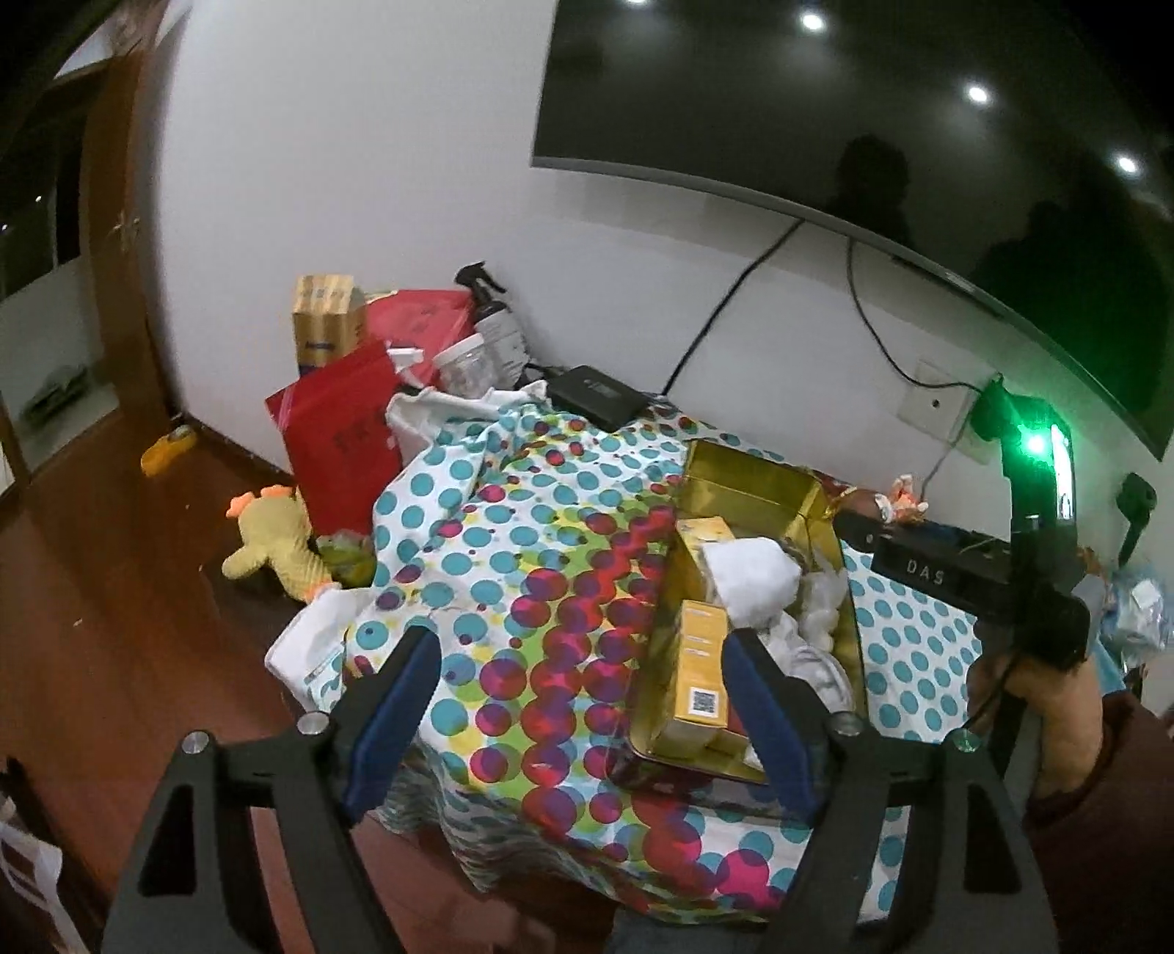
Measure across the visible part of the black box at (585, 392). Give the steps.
Actual size ≈ 12.0 cm
Opposite edges: (553, 376), (637, 418)
Size in the image = √((637 - 553)² + (418 - 376)²) = 94 px
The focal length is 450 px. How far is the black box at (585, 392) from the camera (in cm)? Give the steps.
Depth = focal length × actual size / size in the image = 450 × 12.0 / 94 = 57.4 cm
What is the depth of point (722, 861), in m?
0.190
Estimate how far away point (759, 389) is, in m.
0.536
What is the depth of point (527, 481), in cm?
43.8
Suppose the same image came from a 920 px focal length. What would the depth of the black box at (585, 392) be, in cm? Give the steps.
Depth = focal length × actual size / size in the image = 920 × 12.0 / 94 = 117.4 cm
